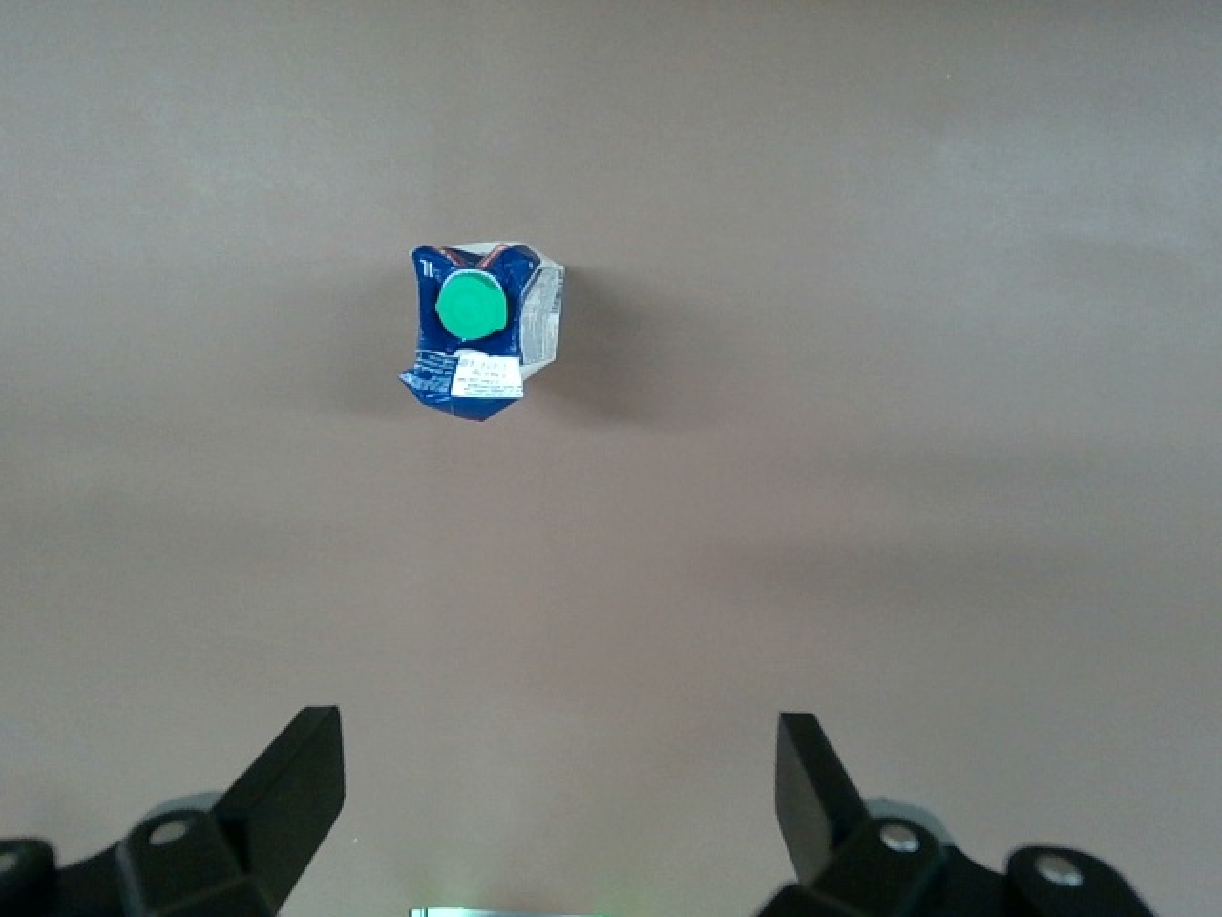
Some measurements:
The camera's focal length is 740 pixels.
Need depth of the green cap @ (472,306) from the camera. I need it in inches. 14.0 inches
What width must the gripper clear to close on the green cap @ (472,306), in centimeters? 3.5 centimeters
